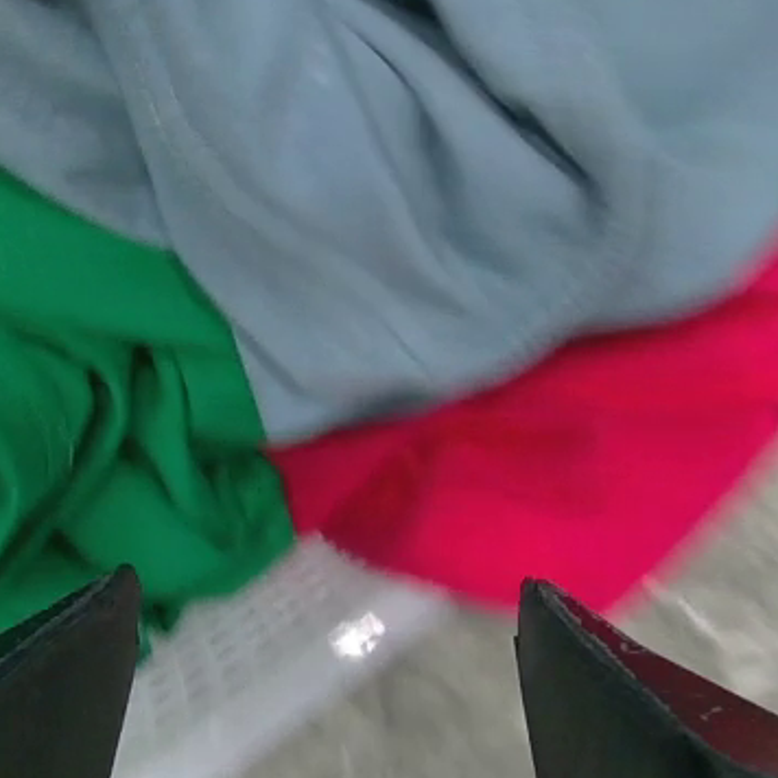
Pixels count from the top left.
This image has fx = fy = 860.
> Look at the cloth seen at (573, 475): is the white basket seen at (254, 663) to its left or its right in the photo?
left
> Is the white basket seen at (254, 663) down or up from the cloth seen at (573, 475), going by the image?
down
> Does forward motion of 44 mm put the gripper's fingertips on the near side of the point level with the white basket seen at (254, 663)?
no
